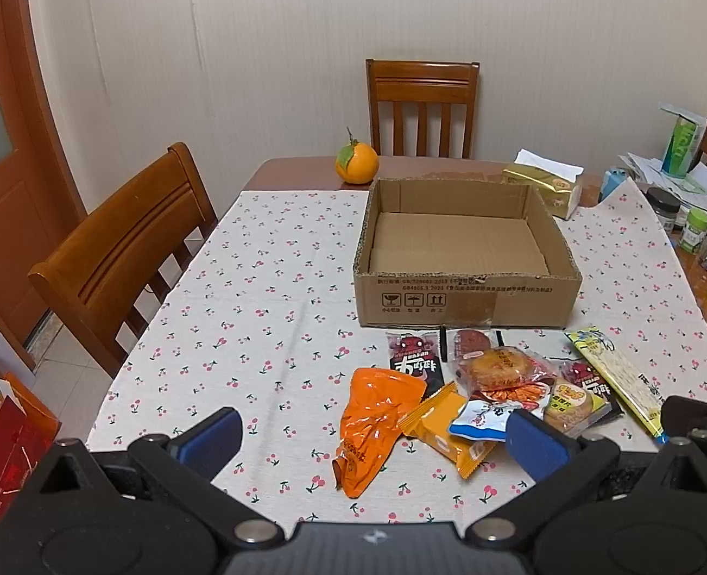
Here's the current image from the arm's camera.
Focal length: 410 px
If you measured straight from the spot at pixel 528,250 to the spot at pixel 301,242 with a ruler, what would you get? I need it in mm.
Around 341 millimeters.
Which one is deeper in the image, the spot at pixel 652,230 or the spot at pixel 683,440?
The spot at pixel 652,230.
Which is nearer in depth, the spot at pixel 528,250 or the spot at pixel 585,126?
The spot at pixel 528,250.
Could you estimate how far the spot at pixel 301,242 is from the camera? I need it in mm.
Around 617 millimeters.
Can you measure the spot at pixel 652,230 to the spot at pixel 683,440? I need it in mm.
Around 656 millimeters.
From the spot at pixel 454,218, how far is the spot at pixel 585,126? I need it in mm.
Around 1117 millimeters.
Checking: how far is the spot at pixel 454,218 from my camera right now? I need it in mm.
Around 628 millimeters.
